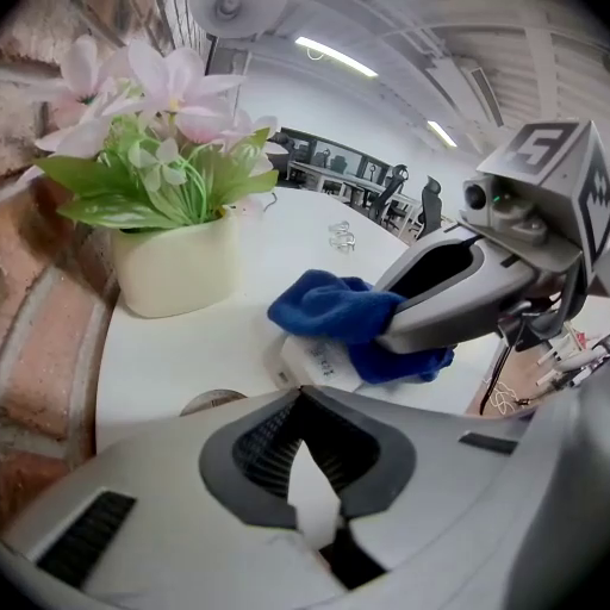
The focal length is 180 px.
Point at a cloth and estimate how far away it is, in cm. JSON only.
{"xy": [338, 313], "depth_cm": 10.5}
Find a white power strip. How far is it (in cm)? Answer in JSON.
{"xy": [315, 359], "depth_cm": 11.6}
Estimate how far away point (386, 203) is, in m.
1.850
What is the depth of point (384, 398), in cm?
13.2
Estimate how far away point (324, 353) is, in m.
0.118
